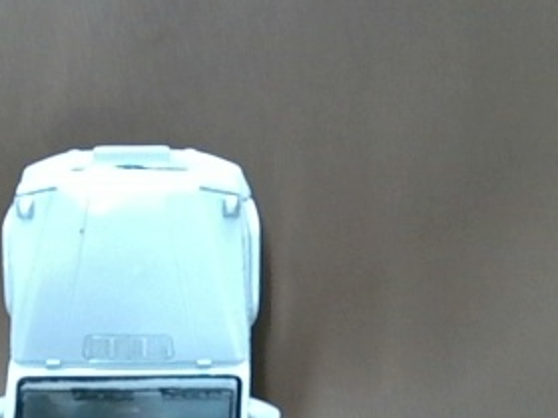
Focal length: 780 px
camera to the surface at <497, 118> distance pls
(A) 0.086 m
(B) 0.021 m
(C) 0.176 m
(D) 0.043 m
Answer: (C)
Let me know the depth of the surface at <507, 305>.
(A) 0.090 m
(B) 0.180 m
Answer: (B)
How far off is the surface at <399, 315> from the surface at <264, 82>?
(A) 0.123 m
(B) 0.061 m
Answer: (B)
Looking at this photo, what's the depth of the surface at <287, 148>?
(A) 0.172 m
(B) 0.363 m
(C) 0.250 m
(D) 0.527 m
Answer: (A)
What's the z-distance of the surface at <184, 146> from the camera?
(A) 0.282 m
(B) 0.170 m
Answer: (B)
